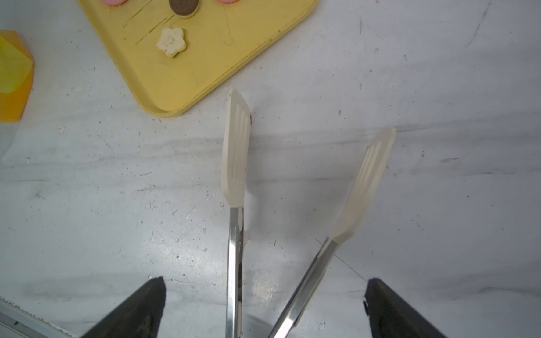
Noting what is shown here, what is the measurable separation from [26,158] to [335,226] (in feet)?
1.117

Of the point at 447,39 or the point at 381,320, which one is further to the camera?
the point at 447,39

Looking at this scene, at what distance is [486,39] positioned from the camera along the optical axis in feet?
0.666

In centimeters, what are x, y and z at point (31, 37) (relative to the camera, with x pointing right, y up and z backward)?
(-28.5, 14.6, -23.7)

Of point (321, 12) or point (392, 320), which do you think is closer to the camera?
point (392, 320)

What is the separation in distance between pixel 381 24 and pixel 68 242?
15.16 inches

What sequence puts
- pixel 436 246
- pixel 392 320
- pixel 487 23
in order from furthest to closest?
pixel 487 23, pixel 436 246, pixel 392 320

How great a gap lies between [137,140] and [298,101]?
17.4 centimetres

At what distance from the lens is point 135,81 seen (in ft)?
0.716

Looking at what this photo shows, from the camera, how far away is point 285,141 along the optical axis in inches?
8.02

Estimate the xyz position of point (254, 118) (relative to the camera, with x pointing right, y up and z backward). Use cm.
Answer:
(-1.7, 4.8, -20.9)

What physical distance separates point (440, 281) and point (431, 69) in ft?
0.596

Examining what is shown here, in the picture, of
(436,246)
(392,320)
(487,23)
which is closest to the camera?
(392,320)

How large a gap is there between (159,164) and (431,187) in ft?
0.866

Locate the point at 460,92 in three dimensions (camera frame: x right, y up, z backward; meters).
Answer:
(0.178, 0.067, -0.199)

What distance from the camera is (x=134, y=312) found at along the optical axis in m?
0.070

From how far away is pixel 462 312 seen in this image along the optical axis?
0.579 feet

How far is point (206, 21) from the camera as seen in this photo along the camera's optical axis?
0.222 metres

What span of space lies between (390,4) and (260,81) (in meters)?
0.150

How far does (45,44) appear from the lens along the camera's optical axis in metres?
0.236

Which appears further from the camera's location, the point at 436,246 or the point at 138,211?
the point at 138,211

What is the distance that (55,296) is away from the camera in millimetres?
201

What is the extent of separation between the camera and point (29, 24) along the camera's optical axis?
0.784 ft
